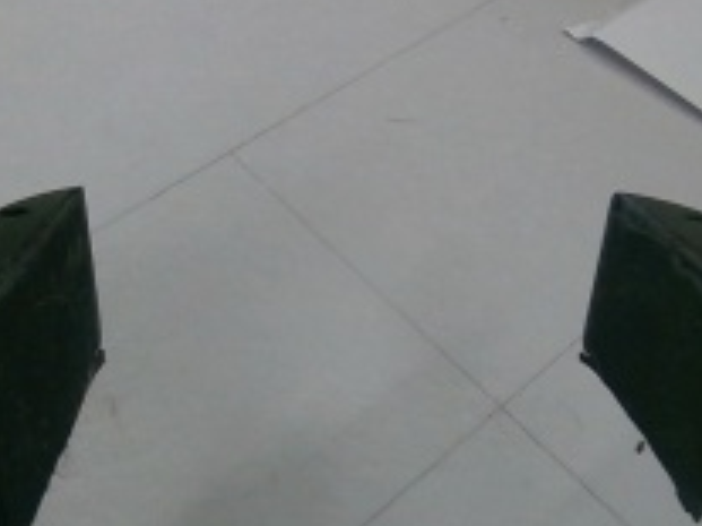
Query: How far does the camera sit from the surface at column 456, row 205?
Result: around 18.1 centimetres
Query: Camera-wise, the surface at column 167, row 286 or the surface at column 96, row 524, which is closer?
Result: the surface at column 96, row 524
Query: From this vantage point, how far off is the surface at column 55, row 59?
Result: around 20.6 centimetres
Query: depth from camera for the surface at column 581, row 263
Result: around 17.3 centimetres
Query: Distance of the surface at column 456, row 205 relative to the surface at column 581, row 263?
Result: around 3.2 centimetres
Query: Estimate the camera's range to the surface at column 469, row 490.
Result: around 13.9 centimetres
